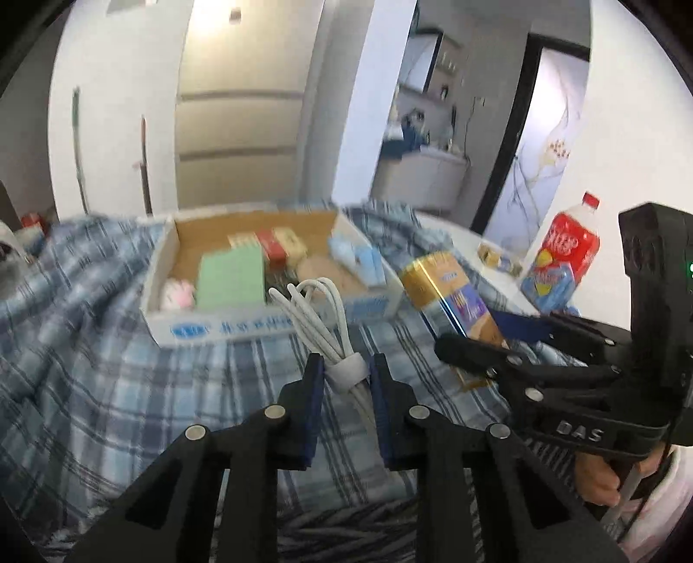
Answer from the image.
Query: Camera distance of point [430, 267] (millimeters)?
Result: Roughly 151 millimeters
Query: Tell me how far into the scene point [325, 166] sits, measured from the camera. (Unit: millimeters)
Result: Roughly 1339 millimeters
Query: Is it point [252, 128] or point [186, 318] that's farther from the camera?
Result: Point [252, 128]
